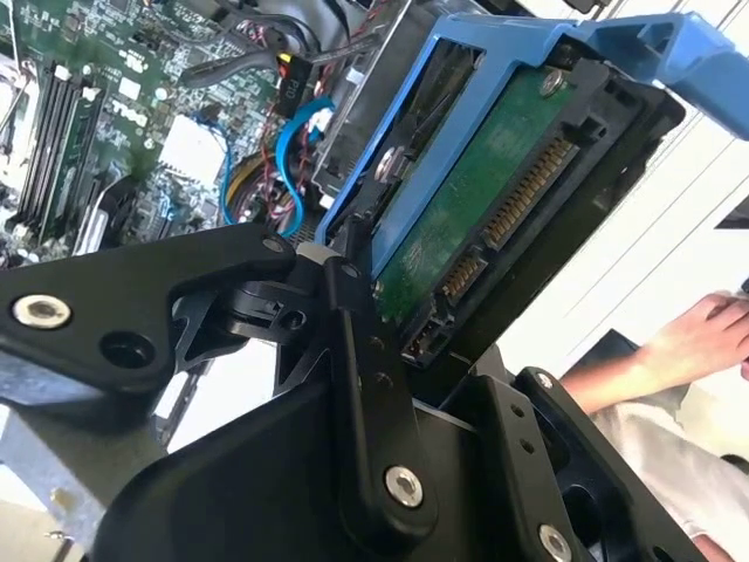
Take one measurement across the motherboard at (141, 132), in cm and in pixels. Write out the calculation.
Physical size ≈ 18.4 cm
Edges: (29, 132), (266, 132)
Size in pixels = 266 - 29 = 237 px
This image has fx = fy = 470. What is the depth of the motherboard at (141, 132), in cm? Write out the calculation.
Depth = focal length * physical size / size in pixels = 470 * 18.4 / 237 = 36.5 cm
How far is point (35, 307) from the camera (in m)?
0.065
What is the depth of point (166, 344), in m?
0.070
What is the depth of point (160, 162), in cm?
37.8
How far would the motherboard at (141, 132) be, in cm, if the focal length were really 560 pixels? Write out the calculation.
Depth = focal length * physical size / size in pixels = 560 * 18.4 / 237 = 43.5 cm
